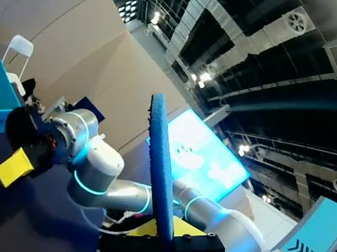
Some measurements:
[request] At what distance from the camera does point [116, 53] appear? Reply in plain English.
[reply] Relative to the camera, point [116, 53] sits at a depth of 2.30 m.
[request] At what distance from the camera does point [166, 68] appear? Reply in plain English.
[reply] Relative to the camera, point [166, 68] sits at a depth of 9.02 m.
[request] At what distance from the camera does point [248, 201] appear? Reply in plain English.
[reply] Relative to the camera, point [248, 201] sits at a depth of 2.30 m.
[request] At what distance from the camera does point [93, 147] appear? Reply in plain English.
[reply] Relative to the camera, point [93, 147] sits at a depth of 0.37 m.
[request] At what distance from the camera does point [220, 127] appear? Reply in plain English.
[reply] Relative to the camera, point [220, 127] sits at a depth of 9.58 m.
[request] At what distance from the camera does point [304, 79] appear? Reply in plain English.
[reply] Relative to the camera, point [304, 79] sits at a depth of 4.10 m.
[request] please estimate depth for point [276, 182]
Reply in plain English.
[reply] In this image, the depth of point [276, 182] is roughly 7.27 m.
